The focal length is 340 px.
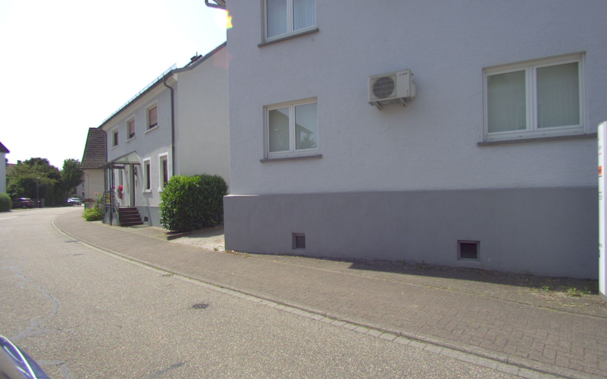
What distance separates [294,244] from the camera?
25.9 ft

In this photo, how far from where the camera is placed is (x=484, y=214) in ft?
20.0

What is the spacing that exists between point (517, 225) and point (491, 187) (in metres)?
0.75

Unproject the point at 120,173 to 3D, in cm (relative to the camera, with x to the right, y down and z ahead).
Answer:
(-1108, -94, 2038)

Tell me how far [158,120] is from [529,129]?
546 inches

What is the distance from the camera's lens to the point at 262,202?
8.20 m

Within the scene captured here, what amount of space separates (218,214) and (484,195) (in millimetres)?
9768

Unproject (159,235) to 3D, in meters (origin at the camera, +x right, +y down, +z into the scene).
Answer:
(-5.21, 1.62, 12.18)

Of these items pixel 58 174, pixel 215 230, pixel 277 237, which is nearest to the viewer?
pixel 277 237

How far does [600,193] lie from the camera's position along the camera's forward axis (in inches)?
213

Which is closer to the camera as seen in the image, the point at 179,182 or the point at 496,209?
the point at 496,209

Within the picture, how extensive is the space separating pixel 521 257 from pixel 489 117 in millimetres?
2454

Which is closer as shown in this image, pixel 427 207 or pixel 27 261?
pixel 427 207

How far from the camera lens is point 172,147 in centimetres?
1364

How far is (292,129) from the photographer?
26.6ft

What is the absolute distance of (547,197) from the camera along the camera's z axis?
5674mm

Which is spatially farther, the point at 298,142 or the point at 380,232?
the point at 298,142

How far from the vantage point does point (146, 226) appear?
1605 cm

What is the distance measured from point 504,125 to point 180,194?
986cm

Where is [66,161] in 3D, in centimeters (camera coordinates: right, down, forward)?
(-4769, -549, 6743)

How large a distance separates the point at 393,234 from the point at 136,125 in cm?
1547

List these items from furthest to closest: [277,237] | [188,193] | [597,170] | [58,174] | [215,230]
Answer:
1. [58,174]
2. [215,230]
3. [188,193]
4. [277,237]
5. [597,170]

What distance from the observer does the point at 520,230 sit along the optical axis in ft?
19.2
